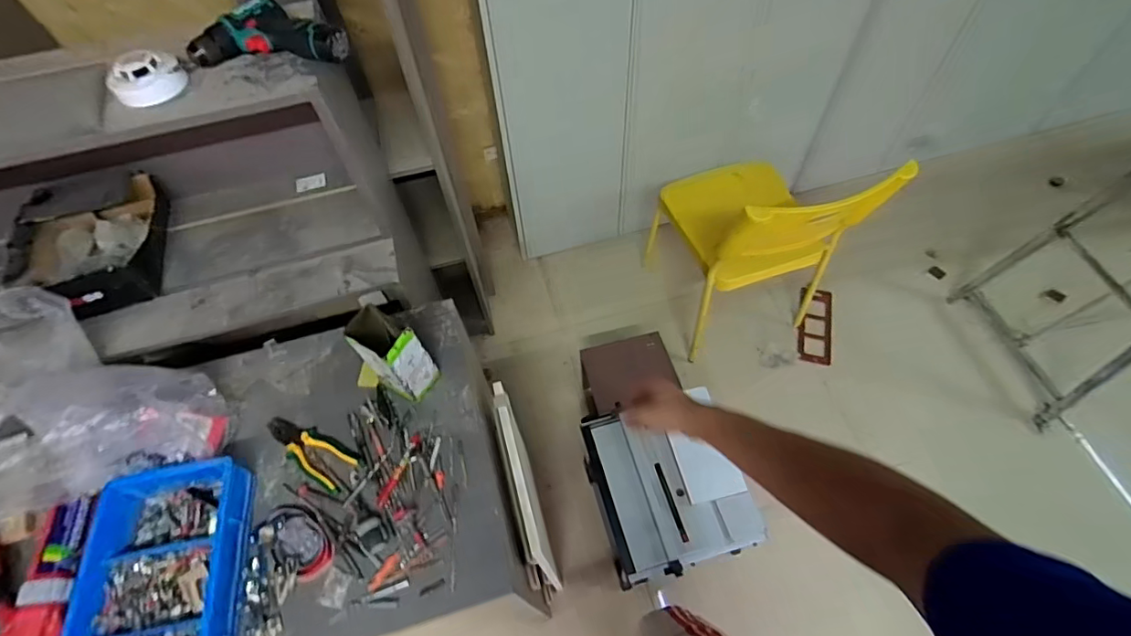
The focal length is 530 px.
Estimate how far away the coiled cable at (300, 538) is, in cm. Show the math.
Opposite edges: (279, 506), (321, 573)
Actual span across the view ≈ 12.9 cm
Apparent span = √((321 − 279)² + (573 − 506)²) = 79 px
Distance = focal length × actual span ÷ apparent span = 530 × 12.9 ÷ 79 = 86.5 cm
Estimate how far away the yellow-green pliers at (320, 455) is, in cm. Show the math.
Opposite edges: (267, 424), (354, 478)
Actual span across the view ≈ 18.2 cm
Apparent span = √((354 − 267)² + (478 − 424)²) = 102 px
Distance = focal length × actual span ÷ apparent span = 530 × 18.2 ÷ 102 = 94.6 cm
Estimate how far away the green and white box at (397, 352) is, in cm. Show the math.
Opposite edges: (355, 315), (429, 389)
Actual span across the view ≈ 18.7 cm
Apparent span = √((429 − 355)² + (389 − 315)²) = 105 px
Distance = focal length × actual span ÷ apparent span = 530 × 18.7 ÷ 105 = 94.4 cm
